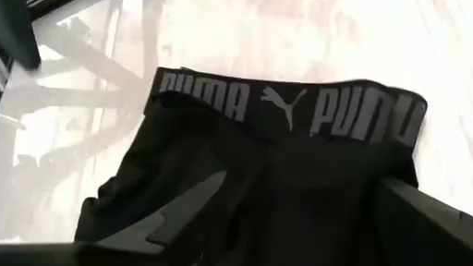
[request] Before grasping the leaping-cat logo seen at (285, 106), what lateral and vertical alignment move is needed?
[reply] 2 millimeters to the left and 7 millimeters up.
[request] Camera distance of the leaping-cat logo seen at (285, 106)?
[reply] Roughly 187 millimeters.
